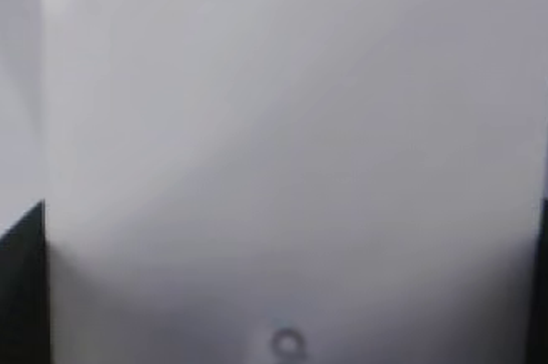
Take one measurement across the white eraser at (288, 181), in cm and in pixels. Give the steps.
Real size ≈ 6.0 cm
Opposite edges: (47, 181), (543, 181)
Apparent size = 543 − 47 = 496 px
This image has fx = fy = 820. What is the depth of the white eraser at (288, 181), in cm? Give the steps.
Depth = focal length × real size ÷ apparent size = 820 × 6.0 ÷ 496 = 9.9 cm
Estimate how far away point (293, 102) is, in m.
0.098
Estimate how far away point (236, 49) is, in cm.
9.7
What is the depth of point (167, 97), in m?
0.098
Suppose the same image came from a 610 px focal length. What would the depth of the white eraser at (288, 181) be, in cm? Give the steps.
Depth = focal length × real size ÷ apparent size = 610 × 6.0 ÷ 496 = 7.4 cm
